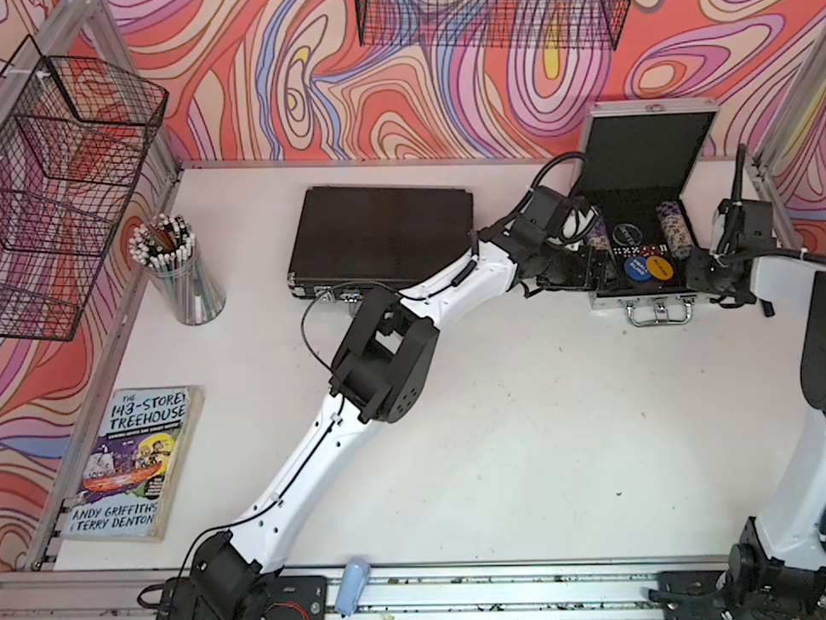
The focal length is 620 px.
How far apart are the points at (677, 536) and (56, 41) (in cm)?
106.4
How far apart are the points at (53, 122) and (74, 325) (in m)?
0.26
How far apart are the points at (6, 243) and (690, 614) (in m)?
0.93
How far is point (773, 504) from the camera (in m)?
0.66
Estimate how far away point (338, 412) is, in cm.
67.5
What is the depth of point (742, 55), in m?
1.09
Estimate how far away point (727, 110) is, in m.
1.16
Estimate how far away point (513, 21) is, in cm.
104.1
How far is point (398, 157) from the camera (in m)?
1.26
